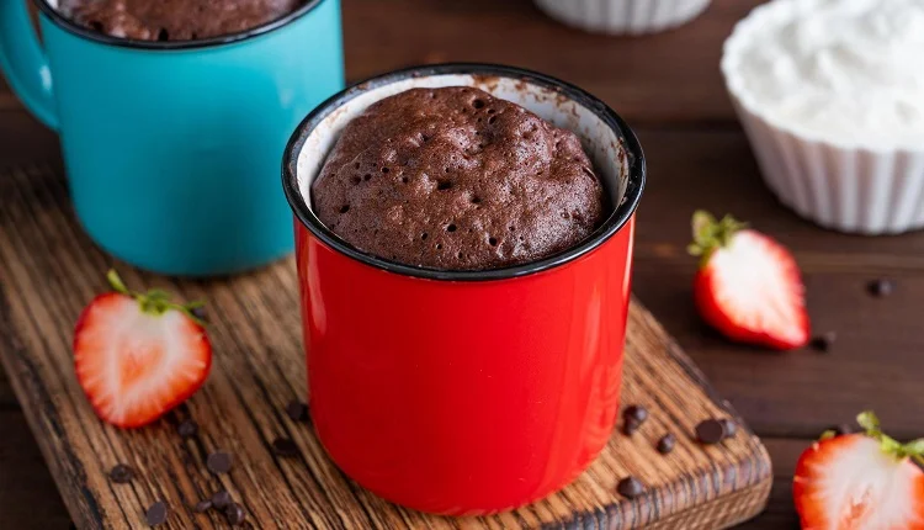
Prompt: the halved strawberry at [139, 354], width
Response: Approx. 0.035 m

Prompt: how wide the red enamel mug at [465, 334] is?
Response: Approx. 0.074 m

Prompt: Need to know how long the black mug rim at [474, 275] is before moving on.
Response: Approx. 0.082 m

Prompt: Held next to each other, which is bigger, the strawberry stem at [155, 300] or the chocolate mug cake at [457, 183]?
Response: The chocolate mug cake

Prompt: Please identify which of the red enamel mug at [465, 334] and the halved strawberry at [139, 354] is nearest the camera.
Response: The red enamel mug

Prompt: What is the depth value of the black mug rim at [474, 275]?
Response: Approx. 0.402 m

